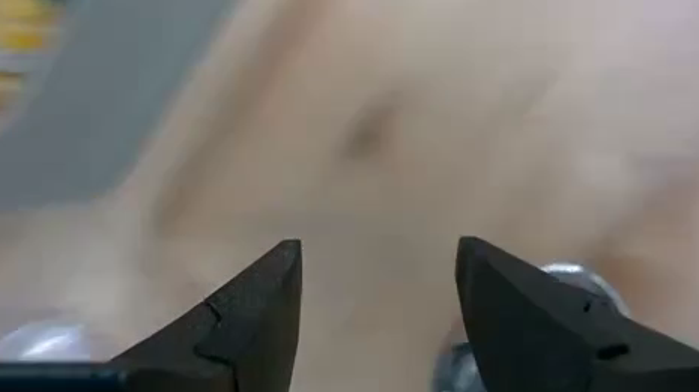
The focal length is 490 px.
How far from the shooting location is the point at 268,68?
140 millimetres

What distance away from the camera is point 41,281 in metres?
0.16

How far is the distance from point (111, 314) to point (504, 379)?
125mm

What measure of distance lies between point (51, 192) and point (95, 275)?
3.2 centimetres

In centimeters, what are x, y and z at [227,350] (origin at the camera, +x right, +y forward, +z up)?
(-1.5, 6.1, -1.9)

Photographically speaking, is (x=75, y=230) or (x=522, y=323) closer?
(x=522, y=323)

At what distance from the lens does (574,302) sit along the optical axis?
75mm

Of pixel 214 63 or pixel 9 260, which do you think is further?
pixel 9 260

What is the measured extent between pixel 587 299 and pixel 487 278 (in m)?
0.02

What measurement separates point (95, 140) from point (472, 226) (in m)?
0.12

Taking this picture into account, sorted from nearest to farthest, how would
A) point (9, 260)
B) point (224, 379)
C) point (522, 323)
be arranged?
1. point (224, 379)
2. point (522, 323)
3. point (9, 260)

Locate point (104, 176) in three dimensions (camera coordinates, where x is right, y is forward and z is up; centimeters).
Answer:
(-8.2, 15.9, 0.7)

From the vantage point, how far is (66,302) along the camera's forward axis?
6.34 inches

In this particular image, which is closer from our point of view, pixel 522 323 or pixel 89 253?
pixel 522 323

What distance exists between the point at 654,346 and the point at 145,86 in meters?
0.15

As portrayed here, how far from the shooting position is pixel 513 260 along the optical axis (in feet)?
0.30

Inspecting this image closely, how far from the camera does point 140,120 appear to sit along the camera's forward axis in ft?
0.51

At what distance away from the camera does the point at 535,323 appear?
7.3 centimetres

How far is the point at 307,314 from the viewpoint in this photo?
136mm

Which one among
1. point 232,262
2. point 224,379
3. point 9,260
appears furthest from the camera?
point 9,260

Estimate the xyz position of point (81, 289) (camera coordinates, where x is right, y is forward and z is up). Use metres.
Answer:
(-0.089, 0.159, -0.031)

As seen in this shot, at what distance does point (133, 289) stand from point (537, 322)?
0.13m

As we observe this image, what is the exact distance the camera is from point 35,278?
165 mm
